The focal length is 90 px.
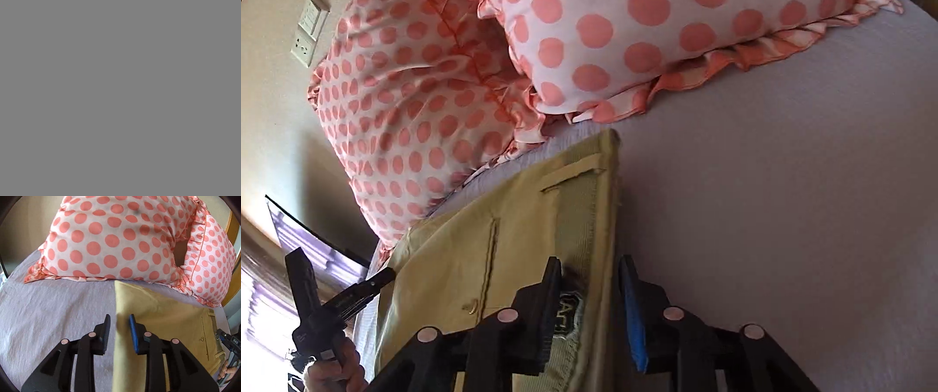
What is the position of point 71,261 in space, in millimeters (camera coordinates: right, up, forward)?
(-101, 68, 166)

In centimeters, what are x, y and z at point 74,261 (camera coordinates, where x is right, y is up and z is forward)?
(-9.6, 6.9, 16.6)

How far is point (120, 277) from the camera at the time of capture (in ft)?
0.703

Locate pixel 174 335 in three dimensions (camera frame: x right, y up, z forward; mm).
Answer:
(92, -71, 128)

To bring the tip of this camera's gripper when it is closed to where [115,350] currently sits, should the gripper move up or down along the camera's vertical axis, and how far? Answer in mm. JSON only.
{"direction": "down", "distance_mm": 42}

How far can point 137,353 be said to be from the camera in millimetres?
64

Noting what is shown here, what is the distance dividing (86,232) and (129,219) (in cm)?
9.7

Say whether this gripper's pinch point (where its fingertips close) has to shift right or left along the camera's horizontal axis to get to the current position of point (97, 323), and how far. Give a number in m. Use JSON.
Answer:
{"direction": "left", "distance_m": 0.039}

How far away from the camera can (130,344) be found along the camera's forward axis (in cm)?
11.2

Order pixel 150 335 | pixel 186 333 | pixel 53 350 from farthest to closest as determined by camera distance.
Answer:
pixel 186 333 > pixel 150 335 > pixel 53 350

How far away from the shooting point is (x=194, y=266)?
255mm

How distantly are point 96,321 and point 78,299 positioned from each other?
0.189 feet

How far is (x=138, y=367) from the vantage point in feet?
0.319

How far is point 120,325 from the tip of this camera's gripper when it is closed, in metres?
0.010

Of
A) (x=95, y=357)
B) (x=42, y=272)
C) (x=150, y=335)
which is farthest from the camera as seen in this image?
(x=42, y=272)

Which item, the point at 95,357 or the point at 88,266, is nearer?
the point at 95,357

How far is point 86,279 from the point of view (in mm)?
199

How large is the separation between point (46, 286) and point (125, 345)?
0.668ft

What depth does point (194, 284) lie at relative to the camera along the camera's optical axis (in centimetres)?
26.2

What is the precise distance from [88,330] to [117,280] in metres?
0.135

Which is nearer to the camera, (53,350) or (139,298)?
(53,350)

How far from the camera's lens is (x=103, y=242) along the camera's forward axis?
161 millimetres

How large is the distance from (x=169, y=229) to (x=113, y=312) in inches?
11.11

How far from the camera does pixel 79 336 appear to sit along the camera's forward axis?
0.126 metres

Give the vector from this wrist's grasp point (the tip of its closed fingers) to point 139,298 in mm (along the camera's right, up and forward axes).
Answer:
(32, 28, 26)

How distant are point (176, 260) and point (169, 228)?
0.575 ft

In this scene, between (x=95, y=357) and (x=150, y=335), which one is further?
(x=95, y=357)
